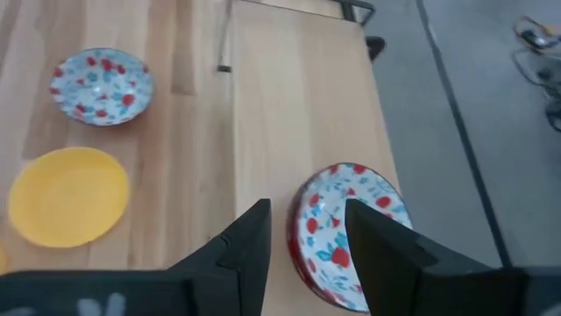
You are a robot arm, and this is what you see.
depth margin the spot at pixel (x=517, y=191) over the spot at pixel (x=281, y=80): 147 centimeters
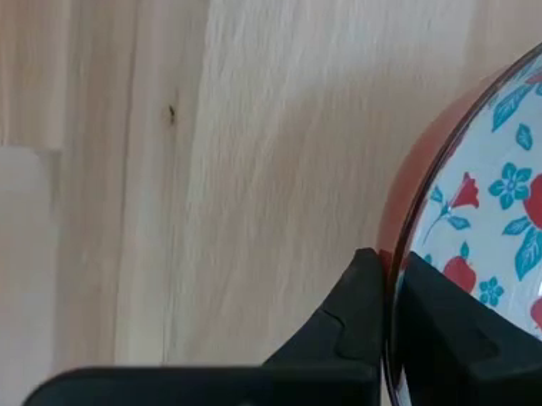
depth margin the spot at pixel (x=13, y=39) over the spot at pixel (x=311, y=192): 11 centimeters
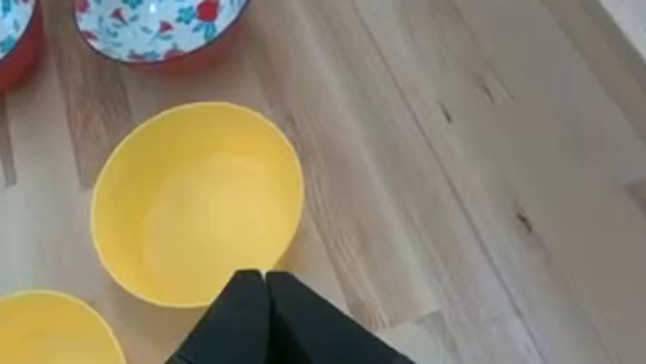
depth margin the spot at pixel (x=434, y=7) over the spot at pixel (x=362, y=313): 8 centimeters
